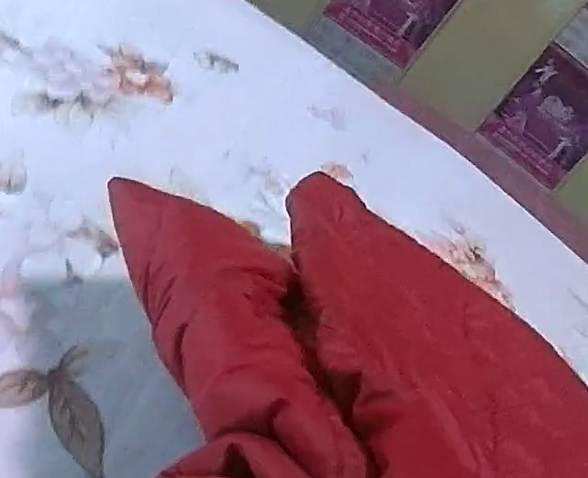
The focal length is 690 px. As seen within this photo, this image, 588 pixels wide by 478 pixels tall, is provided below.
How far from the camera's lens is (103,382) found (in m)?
0.240

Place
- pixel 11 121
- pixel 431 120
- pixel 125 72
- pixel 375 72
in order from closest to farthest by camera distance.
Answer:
pixel 11 121 < pixel 125 72 < pixel 431 120 < pixel 375 72

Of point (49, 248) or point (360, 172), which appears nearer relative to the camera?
point (49, 248)

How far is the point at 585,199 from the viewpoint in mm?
2590

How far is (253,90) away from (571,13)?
221.9cm

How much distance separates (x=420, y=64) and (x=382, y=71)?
5.82 inches

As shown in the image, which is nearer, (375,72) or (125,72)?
(125,72)

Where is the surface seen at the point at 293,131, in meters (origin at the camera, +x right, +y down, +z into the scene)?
(-0.002, -0.085, 0.542)

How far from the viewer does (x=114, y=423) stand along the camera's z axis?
227 millimetres

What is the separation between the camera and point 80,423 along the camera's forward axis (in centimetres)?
22.0

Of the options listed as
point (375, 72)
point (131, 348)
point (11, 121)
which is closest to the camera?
point (131, 348)

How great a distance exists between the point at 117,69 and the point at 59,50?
0.044 metres

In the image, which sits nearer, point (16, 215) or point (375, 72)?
point (16, 215)

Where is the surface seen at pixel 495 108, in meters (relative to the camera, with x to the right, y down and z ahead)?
(0.761, -0.526, 2.585)

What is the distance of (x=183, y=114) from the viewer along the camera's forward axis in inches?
17.97

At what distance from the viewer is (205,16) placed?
2.175 feet

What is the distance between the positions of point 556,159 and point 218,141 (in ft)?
7.848

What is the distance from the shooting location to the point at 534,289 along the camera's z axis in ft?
1.977

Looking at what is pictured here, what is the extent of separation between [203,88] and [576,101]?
7.595ft

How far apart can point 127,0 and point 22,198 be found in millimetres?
345

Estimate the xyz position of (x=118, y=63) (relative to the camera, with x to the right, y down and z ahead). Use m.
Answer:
(-0.124, -0.125, 0.465)

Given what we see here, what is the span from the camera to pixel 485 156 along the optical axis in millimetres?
2103

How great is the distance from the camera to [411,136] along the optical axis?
0.738 meters
